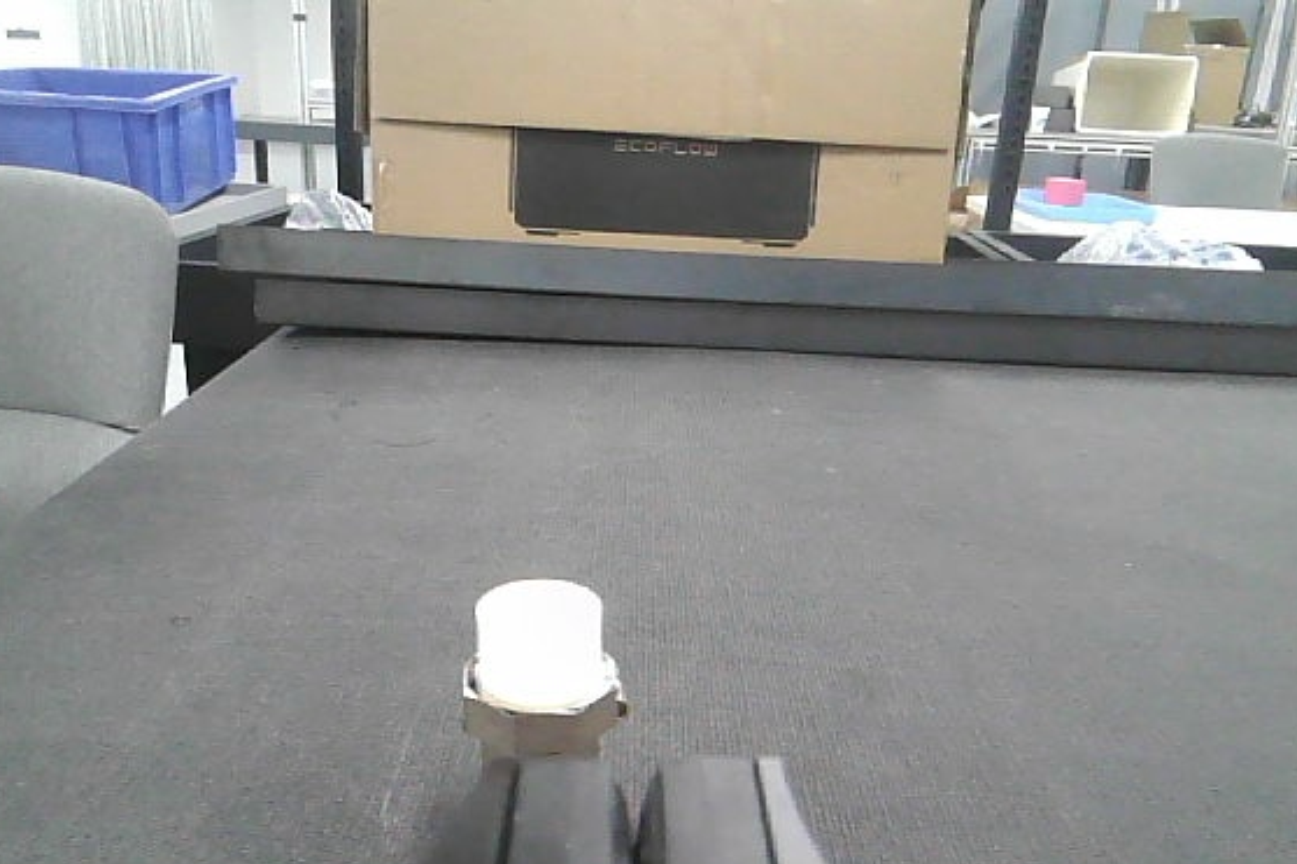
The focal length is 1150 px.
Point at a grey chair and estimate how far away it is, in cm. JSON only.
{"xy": [24, 327], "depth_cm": 115.3}
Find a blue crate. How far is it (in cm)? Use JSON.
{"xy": [84, 129], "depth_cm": 145.7}
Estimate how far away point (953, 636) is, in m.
0.496
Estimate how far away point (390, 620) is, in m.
0.487
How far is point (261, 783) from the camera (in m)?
0.378
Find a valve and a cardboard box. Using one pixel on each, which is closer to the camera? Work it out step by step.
Valve: pixel (543, 671), depth ≈ 28.6 cm
Cardboard box: pixel (664, 119), depth ≈ 90.4 cm
Comparison: 28.6 < 90.4
Closer to the camera: valve
